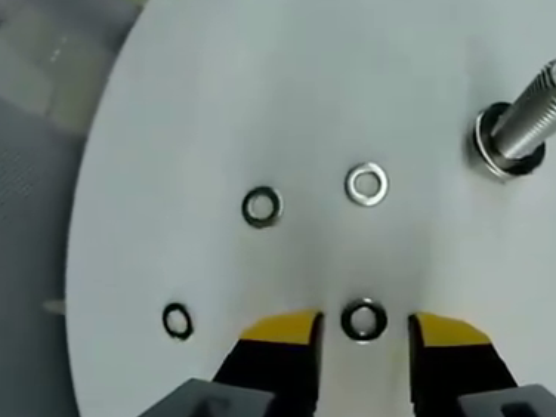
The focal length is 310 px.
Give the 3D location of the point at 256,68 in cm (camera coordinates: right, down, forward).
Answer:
(-1.5, -7.6, 16.1)

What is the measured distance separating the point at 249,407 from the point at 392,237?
0.094 m

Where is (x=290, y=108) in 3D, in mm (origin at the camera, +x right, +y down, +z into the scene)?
(5, -49, 150)

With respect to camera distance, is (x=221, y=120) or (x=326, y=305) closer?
(x=326, y=305)

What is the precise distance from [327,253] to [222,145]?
0.074 metres

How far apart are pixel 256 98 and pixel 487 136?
0.374ft

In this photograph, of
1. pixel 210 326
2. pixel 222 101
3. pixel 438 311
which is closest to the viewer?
pixel 438 311

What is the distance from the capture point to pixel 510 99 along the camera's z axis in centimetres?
12.1

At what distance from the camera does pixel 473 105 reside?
0.126 metres

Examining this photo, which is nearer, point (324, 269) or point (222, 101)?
point (324, 269)

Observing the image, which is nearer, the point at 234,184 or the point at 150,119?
the point at 234,184

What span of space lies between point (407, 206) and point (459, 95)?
0.065m

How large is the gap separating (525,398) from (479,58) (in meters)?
0.163

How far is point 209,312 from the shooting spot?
0.465ft

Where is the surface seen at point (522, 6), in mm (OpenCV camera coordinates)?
(154, -135, 127)

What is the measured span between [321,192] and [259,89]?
66mm

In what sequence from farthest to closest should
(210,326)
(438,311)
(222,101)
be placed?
(222,101)
(210,326)
(438,311)

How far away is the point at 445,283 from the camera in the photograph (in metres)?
0.117

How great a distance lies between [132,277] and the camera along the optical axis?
15.6cm

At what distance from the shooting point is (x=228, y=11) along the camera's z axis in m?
0.177

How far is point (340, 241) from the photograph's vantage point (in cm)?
13.2

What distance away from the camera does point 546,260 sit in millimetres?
104

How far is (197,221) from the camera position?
0.151 m
